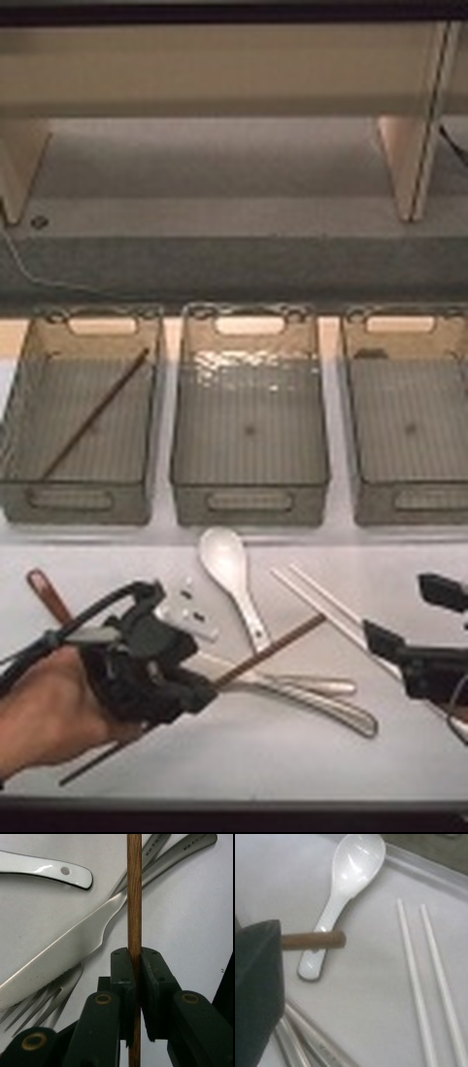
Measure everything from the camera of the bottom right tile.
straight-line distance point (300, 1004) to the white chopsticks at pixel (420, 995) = 75 millimeters
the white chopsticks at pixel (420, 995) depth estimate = 229 millimeters
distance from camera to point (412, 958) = 246 millimeters
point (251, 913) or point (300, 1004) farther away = Point (251, 913)
